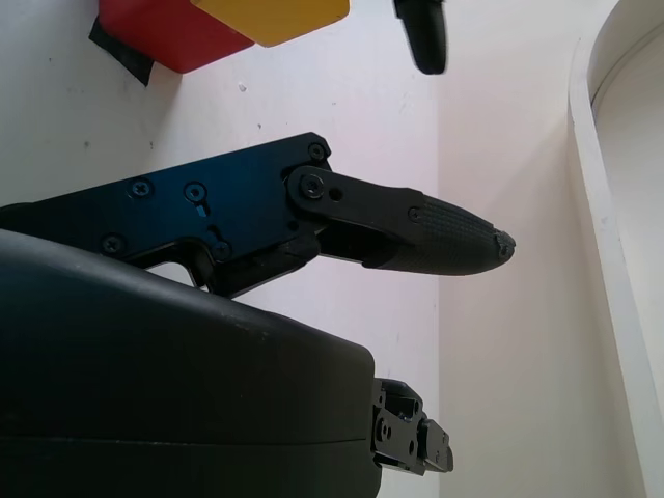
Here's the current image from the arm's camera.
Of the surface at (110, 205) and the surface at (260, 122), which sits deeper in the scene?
surface at (260, 122)
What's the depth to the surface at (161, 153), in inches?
7.9
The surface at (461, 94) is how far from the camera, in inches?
37.7
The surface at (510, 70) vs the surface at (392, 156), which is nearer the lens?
surface at (392, 156)
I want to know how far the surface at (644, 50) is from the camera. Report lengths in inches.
36.1
